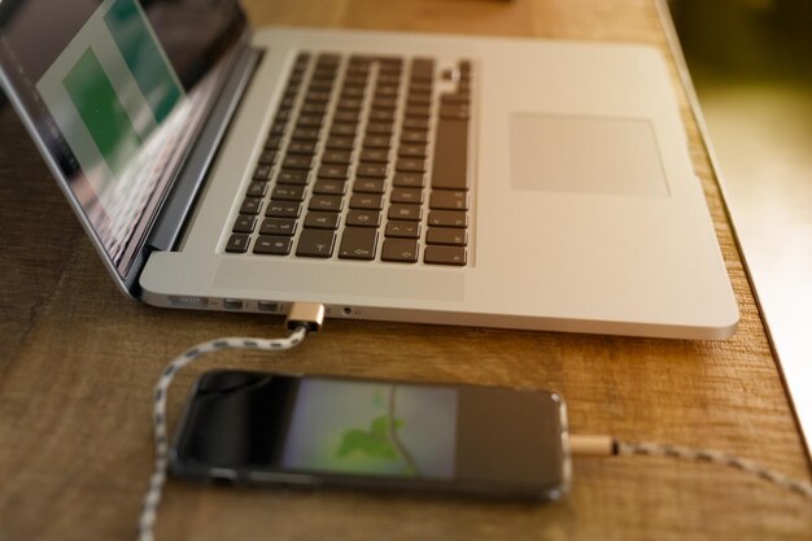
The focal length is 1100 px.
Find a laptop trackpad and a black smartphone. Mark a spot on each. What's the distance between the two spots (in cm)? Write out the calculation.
Laptop trackpad: at (585, 155), depth ~ 53.3 cm
Black smartphone: at (372, 436), depth ~ 42.6 cm
Gap in the image plane ~ 15.6 cm
Depth gap = 53.3 - 42.6 = 10.7 cm
Total distance = sqrt(gap in the image plane**2 + depth gap**2) = sqrt(15.6**2 + 10.7**2) = 18.9 cm
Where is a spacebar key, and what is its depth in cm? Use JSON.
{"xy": [450, 156], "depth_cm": 53.2}
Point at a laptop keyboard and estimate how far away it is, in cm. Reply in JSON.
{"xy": [363, 164], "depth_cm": 52.6}
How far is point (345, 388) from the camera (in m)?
0.440
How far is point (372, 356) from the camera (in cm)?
46.5
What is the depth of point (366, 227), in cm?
49.2
